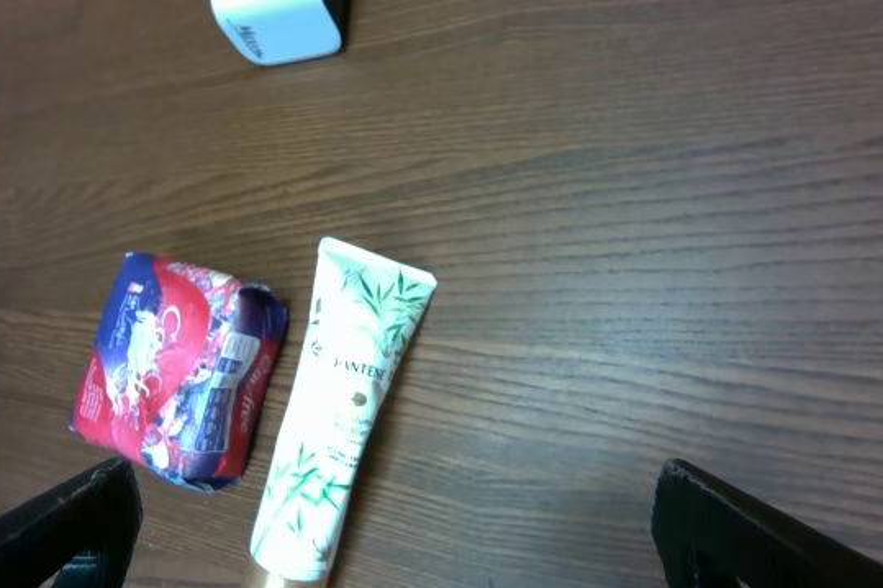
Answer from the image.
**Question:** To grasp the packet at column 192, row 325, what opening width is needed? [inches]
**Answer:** 4.7

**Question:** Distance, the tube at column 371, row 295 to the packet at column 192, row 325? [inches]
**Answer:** 4.5

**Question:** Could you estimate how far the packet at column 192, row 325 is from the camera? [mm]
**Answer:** 326

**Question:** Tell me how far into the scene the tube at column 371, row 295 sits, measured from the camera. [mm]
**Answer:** 304

